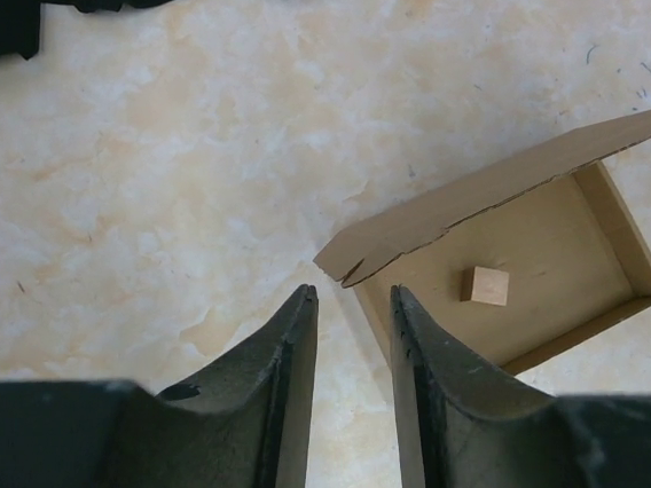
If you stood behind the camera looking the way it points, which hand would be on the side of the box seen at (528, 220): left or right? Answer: Right
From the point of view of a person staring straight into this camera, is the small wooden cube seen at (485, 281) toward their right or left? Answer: Left
